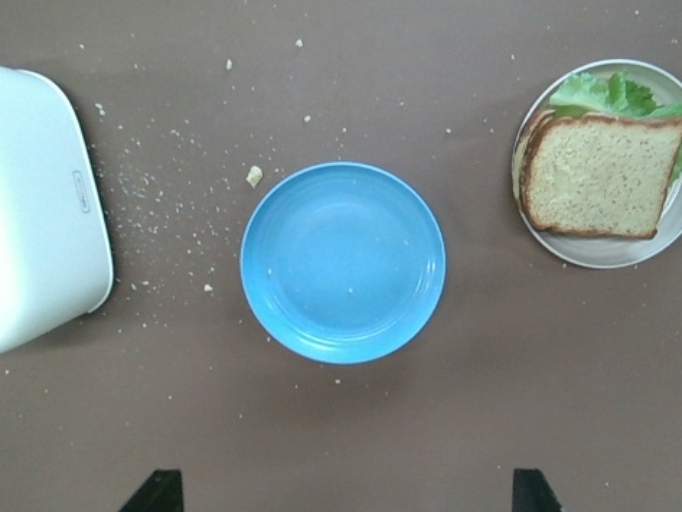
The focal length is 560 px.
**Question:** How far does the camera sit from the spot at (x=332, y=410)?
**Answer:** 59.1 centimeters or so.

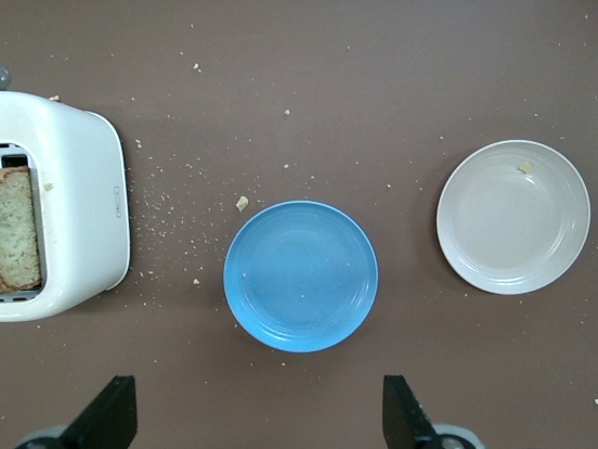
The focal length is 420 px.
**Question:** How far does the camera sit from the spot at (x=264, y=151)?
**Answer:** 54.6 centimeters or so.

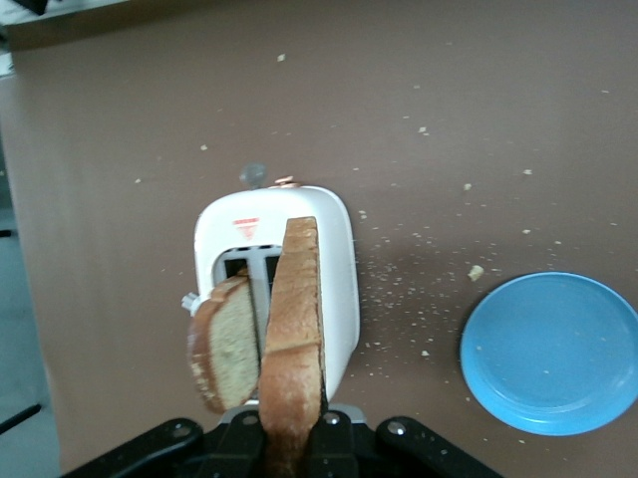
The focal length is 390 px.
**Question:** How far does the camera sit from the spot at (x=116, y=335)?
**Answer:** 59.3 centimeters or so.

